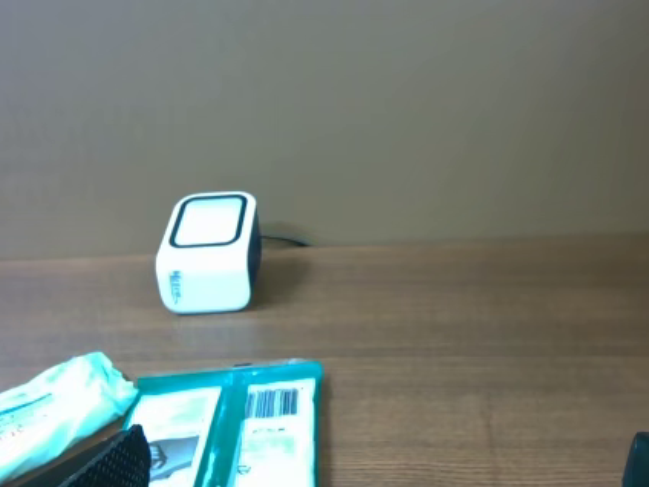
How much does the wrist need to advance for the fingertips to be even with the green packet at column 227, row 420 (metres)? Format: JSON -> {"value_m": 0.189}
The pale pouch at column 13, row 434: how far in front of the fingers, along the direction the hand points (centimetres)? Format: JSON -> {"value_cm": 17.2}
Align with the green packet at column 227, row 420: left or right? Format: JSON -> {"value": "left"}
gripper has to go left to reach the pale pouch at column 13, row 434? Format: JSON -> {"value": true}
